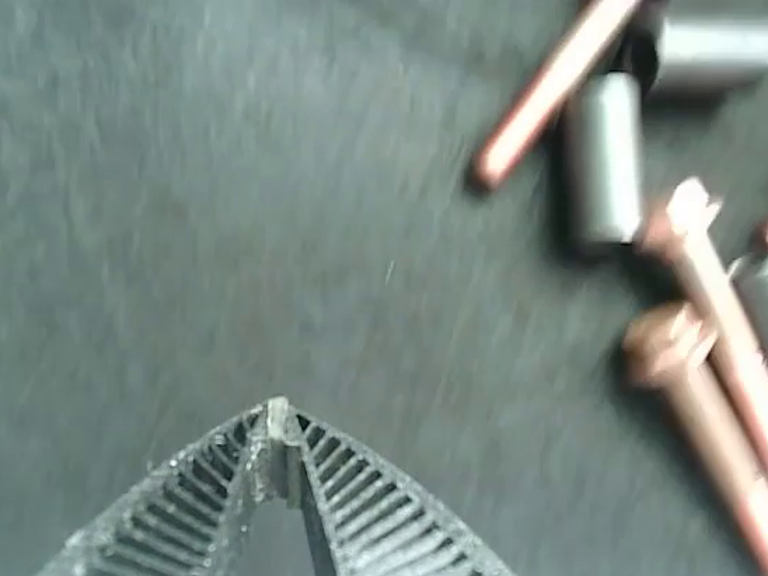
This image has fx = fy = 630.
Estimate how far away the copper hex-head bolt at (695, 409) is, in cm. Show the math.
Actual size ≈ 6.8 cm
Edge pixels: (656, 310), (755, 557)
Apparent size = √((755 - 656)² + (557 - 310)²) = 266 px
Depth = focal length × actual size / apparent size = 630 × 6.8 / 266 = 16.1 cm
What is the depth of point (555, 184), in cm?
16.0
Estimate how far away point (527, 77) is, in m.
0.161
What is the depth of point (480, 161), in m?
0.155
